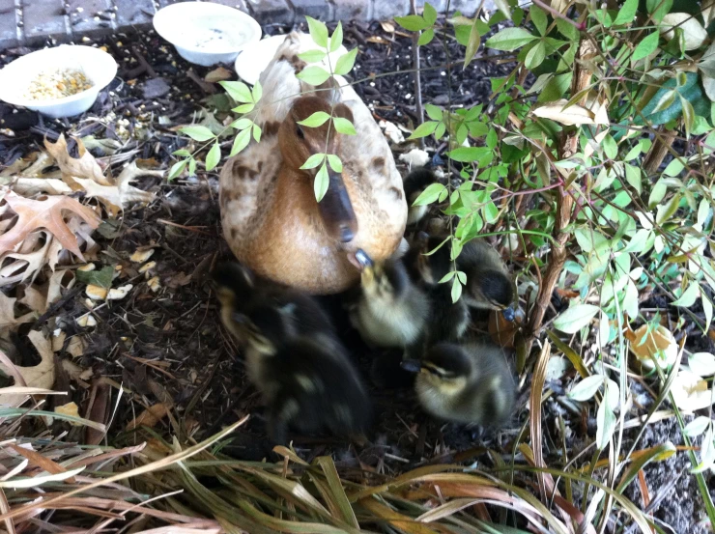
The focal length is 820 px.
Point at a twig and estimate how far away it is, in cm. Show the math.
Position in the image: (560, 210)
Edges: (529, 352), (586, 40)
Size in pixels = √((586 − 529)² + (352 − 40)²) = 317 px
True size ≈ 30.2 cm
Depth = focal length × true size ÷ size in pixels = 820 × 30.2 ÷ 317 = 78.1 cm
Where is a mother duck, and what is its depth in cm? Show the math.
Position in the image: (289, 194)
Edges: (295, 32), (320, 293)
Size in pixels = √((320 − 295)² + (293 − 32)²) = 262 px
True size ≈ 30.3 cm
Depth = focal length × true size ÷ size in pixels = 820 × 30.3 ÷ 262 = 94.8 cm
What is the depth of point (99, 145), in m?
1.21
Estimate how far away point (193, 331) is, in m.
1.00
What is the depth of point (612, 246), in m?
0.70
